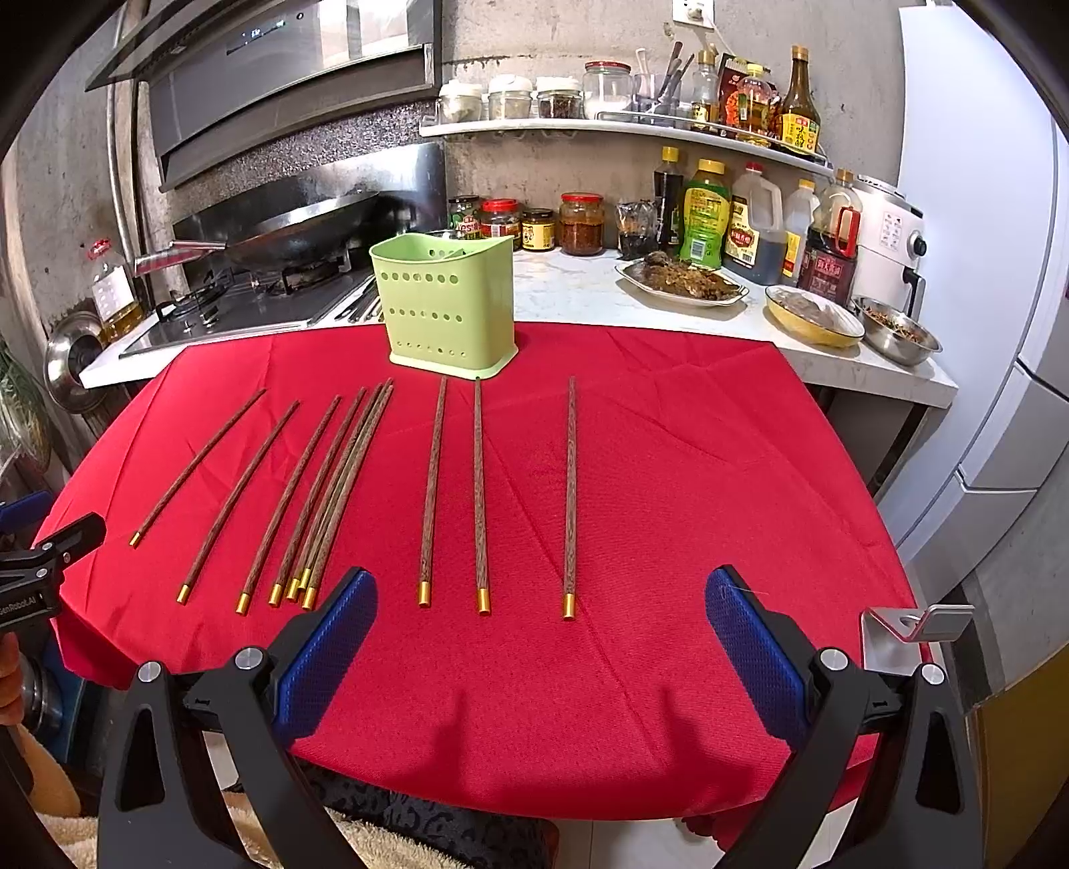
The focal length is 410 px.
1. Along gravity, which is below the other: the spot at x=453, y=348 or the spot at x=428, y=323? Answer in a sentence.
The one that's lower is the spot at x=453, y=348.
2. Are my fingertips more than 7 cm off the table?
Yes.
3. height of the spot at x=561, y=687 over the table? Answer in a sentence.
Relative to the table, the height of the spot at x=561, y=687 is 0.0 cm.
